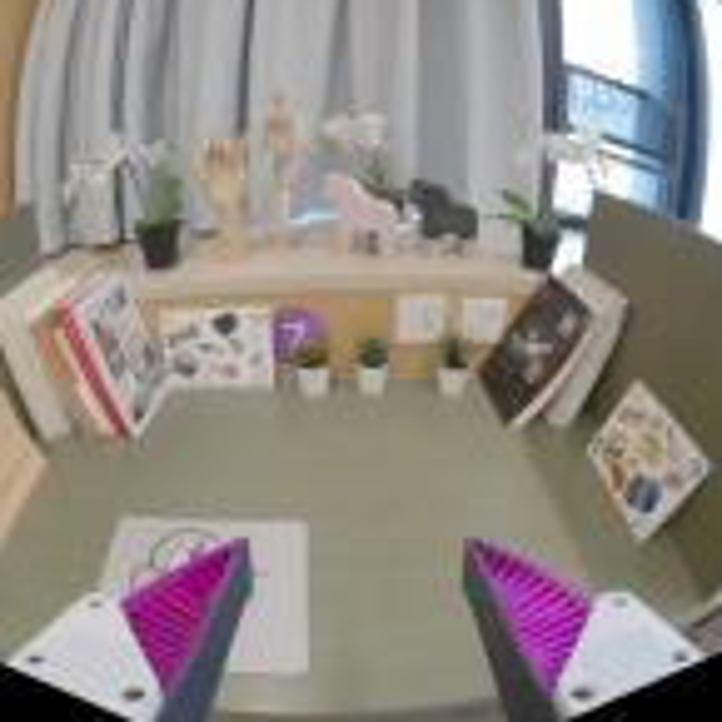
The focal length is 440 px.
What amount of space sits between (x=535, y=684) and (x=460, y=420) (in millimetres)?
665

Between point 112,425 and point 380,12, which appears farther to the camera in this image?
point 380,12

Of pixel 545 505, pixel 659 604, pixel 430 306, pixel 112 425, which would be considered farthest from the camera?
pixel 430 306

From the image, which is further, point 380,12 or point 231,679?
point 380,12

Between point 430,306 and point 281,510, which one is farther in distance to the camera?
point 430,306

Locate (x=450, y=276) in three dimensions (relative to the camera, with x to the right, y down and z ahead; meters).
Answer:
(0.158, -0.150, 0.748)

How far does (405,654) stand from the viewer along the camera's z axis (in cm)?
37.0

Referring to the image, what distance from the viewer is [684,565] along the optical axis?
16.65 inches

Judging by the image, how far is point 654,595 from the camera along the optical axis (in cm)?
39.5

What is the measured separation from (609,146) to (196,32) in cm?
127.6

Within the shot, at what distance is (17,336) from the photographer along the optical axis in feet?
1.735

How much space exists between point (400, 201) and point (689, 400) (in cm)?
68.2

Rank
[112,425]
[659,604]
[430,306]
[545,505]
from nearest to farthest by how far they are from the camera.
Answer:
[659,604]
[545,505]
[112,425]
[430,306]

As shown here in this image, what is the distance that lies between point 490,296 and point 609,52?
113.7cm

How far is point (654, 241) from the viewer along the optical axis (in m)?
0.523

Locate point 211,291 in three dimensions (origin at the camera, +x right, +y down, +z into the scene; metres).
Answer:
(-0.260, -0.124, 0.727)

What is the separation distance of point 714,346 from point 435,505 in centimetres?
43.6

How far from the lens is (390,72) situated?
0.872m

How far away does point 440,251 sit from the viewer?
2.657 ft

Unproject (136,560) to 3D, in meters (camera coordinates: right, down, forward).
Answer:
(-0.276, 0.244, 0.445)

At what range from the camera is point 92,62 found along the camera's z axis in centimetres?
68.4

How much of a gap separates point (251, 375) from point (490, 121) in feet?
2.753

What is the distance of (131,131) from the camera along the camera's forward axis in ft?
2.692
